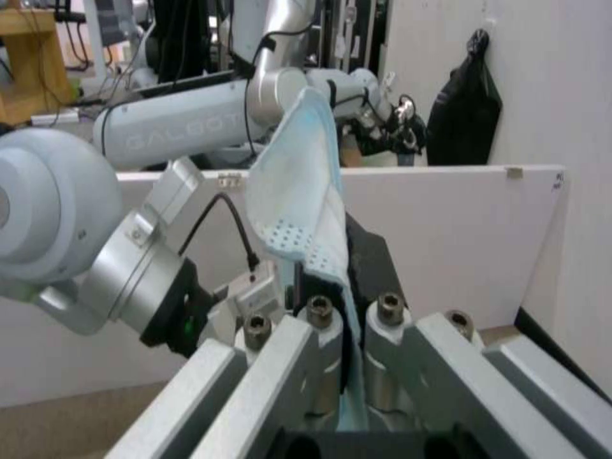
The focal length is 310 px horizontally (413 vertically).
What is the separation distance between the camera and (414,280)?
2.641 feet

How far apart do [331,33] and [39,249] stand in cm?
225.9

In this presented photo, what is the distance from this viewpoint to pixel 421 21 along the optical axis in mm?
1427

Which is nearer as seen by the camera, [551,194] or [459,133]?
[551,194]

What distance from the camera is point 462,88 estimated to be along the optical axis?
1.107m

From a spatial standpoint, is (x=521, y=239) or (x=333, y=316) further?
(x=521, y=239)

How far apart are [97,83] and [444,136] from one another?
263.7cm

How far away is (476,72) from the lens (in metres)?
1.057

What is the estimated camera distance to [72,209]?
9.31 inches

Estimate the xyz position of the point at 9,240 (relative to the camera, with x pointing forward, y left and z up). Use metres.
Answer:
(0.221, 0.212, -0.004)

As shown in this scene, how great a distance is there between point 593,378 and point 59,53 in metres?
3.184

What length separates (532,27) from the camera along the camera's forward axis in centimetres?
89.6

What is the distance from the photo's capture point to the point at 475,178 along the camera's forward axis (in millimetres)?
742

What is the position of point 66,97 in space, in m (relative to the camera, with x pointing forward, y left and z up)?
(2.330, 1.813, 0.768)

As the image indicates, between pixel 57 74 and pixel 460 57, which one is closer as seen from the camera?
pixel 460 57

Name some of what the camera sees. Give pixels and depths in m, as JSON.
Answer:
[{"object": "mask", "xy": [305, 203], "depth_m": 0.116}]

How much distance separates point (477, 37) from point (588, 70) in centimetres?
36.7

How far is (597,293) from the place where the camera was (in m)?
0.758
